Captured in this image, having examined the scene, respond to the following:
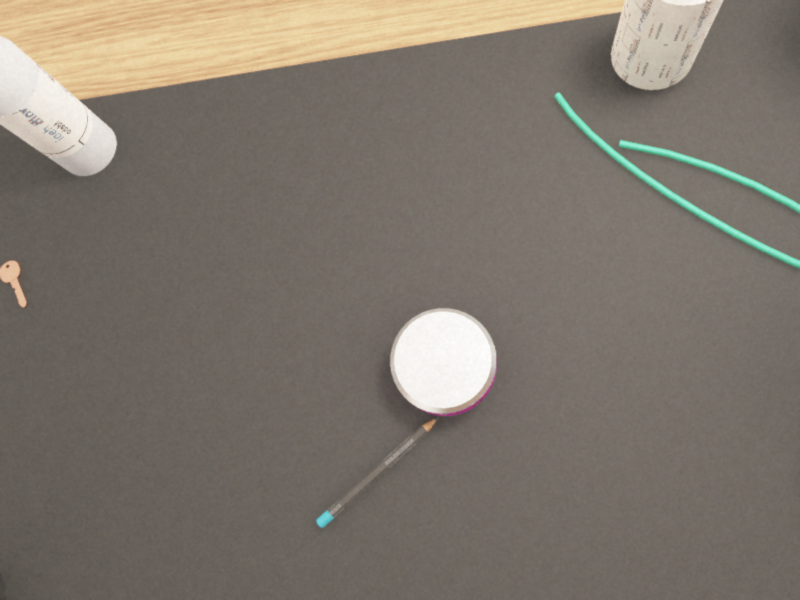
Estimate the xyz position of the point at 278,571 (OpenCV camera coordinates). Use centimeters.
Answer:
(-9.9, 22.1, 52.7)

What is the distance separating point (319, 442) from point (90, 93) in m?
1.628

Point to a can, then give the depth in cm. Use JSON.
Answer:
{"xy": [443, 362], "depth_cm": 51.5}

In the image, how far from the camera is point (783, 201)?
53.7cm

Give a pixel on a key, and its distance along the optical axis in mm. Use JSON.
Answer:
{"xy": [13, 279], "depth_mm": 628}

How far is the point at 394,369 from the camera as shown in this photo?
52.0 centimetres

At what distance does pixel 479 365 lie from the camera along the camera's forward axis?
0.510 meters

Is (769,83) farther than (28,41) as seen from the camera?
No

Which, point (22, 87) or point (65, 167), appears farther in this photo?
point (65, 167)

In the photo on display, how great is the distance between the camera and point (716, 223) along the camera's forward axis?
540 millimetres

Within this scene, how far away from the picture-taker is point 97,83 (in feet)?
5.901

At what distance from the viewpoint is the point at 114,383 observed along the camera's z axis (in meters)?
0.589

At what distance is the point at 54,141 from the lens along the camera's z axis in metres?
0.586

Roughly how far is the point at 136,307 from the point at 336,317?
0.631 feet

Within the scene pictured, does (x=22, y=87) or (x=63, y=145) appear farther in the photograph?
(x=63, y=145)

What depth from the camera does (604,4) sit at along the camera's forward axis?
163.0 centimetres

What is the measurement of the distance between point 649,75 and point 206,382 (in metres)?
0.470

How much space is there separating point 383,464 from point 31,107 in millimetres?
418

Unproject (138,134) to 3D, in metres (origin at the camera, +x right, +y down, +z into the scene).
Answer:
(-0.263, -0.166, 0.652)
